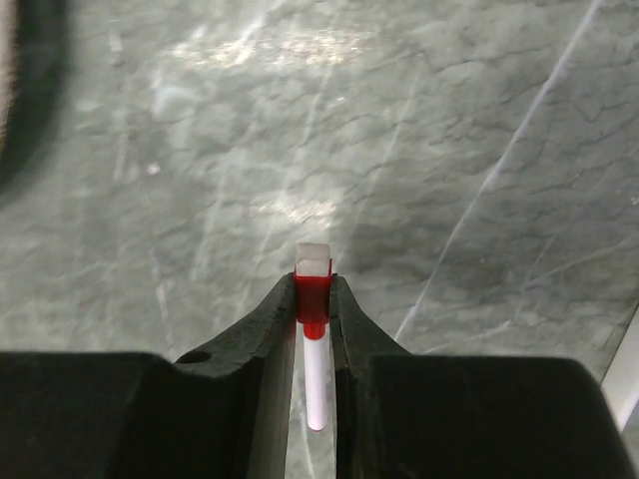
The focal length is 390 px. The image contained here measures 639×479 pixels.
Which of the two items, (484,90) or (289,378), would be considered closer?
(289,378)

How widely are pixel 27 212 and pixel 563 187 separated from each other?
0.878ft

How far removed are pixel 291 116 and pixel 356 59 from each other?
0.113 feet

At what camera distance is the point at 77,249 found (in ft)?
0.719

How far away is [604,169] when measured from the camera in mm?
140

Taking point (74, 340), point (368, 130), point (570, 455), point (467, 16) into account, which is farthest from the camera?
point (74, 340)

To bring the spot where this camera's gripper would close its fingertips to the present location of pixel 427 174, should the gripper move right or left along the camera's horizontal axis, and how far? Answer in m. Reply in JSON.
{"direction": "right", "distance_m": 0.045}

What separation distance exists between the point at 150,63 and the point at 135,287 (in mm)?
119

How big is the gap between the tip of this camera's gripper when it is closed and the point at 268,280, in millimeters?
50

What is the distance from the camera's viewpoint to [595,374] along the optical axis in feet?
0.551

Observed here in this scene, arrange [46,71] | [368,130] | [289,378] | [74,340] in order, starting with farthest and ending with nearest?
[74,340], [46,71], [368,130], [289,378]

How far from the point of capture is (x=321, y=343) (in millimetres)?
159

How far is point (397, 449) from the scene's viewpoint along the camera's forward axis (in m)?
0.030

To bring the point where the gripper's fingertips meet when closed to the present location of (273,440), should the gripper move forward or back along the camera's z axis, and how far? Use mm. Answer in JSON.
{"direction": "back", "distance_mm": 67}

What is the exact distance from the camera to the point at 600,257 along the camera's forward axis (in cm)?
15.1

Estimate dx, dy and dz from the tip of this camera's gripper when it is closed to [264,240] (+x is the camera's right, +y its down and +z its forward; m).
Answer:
(-0.025, -0.017, 0.037)

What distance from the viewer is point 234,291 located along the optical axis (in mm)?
201

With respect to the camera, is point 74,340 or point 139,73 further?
point 74,340

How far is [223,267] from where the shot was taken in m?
0.198

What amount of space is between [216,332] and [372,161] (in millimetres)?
127

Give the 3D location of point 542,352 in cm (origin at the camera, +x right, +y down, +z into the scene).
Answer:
(9.4, 5.1, 17.0)

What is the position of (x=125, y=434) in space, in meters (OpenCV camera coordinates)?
(-0.016, 0.016, 0.031)

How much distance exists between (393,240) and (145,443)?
0.472 feet

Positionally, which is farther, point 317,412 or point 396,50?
point 317,412

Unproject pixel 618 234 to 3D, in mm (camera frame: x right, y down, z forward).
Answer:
(110, -1, 146)

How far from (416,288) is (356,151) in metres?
0.066

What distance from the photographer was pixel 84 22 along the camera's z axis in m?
0.171
